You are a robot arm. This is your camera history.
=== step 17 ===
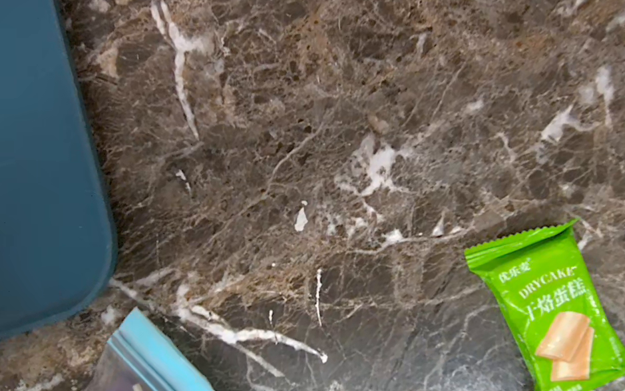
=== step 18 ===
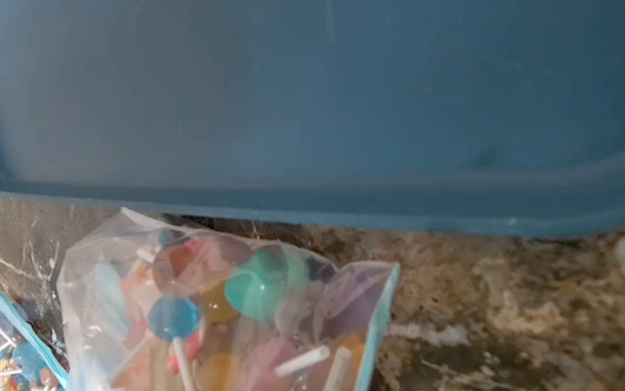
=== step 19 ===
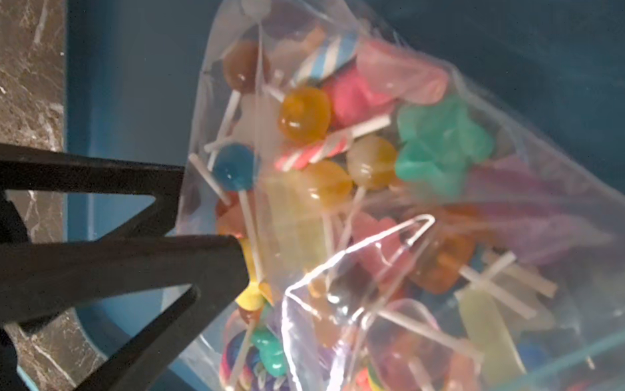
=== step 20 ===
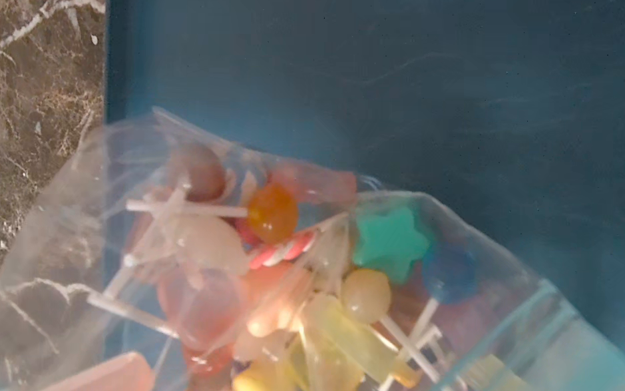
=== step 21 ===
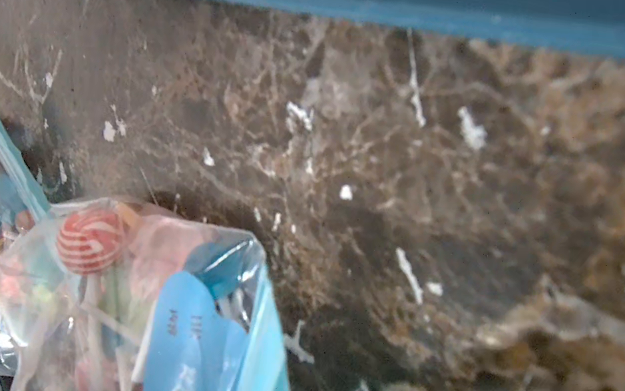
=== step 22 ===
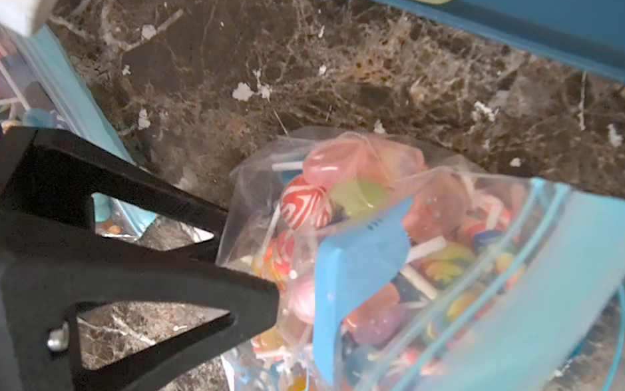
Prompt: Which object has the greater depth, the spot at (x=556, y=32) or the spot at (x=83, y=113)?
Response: spot at (x=83, y=113)

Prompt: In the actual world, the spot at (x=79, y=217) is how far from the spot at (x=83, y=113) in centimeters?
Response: 9.4

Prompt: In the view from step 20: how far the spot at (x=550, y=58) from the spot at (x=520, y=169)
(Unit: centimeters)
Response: 3.0

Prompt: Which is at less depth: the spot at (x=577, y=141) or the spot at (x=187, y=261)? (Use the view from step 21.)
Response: spot at (x=577, y=141)

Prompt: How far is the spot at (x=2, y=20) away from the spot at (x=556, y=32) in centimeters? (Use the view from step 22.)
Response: 14.9

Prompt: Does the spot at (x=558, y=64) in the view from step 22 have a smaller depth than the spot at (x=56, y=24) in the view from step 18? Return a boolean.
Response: True

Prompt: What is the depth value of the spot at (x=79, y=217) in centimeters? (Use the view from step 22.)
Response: 16.4

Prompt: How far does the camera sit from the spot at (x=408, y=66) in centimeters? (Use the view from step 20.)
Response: 15.3

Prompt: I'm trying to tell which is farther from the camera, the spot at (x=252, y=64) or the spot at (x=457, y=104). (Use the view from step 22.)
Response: spot at (x=252, y=64)

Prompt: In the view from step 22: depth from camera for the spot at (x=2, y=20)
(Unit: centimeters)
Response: 10.4

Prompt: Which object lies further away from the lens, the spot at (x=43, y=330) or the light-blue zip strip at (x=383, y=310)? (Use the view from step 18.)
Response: spot at (x=43, y=330)

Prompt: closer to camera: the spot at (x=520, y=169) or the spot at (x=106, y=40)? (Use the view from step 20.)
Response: spot at (x=520, y=169)

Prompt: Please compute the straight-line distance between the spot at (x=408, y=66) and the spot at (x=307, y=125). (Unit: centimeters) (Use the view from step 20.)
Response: 4.4

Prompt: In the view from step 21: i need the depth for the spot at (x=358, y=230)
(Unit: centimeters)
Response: 9.2

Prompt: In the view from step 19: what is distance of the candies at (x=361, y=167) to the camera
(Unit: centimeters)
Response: 10.6

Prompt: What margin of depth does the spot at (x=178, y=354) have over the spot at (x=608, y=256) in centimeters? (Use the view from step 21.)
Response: 4.9

